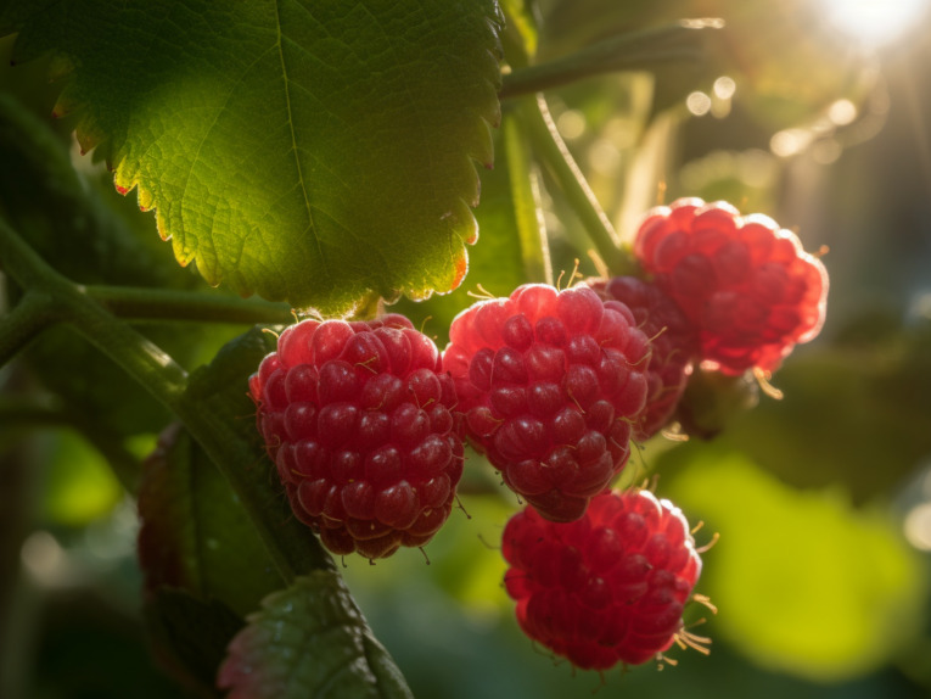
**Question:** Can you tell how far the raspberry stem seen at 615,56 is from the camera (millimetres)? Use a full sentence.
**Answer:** Relative to the camera, the raspberry stem seen at 615,56 sits at a depth of 183 millimetres.

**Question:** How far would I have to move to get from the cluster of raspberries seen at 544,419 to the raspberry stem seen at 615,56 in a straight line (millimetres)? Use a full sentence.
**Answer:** The 3D distance between the cluster of raspberries seen at 544,419 and the raspberry stem seen at 615,56 comes to 46 millimetres.

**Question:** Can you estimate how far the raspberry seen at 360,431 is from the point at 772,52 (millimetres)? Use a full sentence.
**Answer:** The vector from the point at 772,52 to the raspberry seen at 360,431 has a length of 85 millimetres.

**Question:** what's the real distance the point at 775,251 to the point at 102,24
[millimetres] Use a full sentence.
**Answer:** From the point at 775,251 to the point at 102,24 it is 74 millimetres.

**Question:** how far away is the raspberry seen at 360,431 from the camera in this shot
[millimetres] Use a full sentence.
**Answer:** From the lens, the raspberry seen at 360,431 is about 155 millimetres away.

